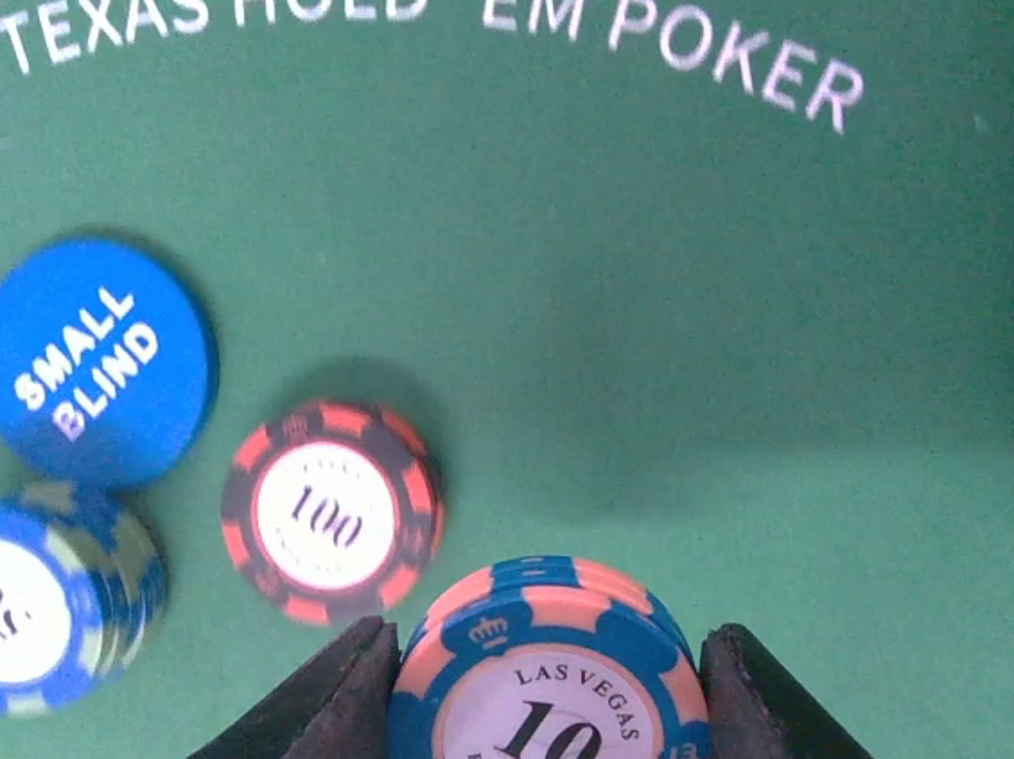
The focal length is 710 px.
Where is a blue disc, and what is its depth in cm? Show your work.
Position in the image: (97, 345)
Opposite edges: (75, 479), (118, 245)
Size in the image = sqrt((118 - 75)**2 + (479 - 245)**2) = 238 px
True size ~ 4.7 cm
Distance = focal length * true size / size in the image = 710 * 4.7 / 238 = 14.0 cm
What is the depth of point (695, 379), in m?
0.130
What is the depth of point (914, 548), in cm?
12.9
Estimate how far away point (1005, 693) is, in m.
0.129
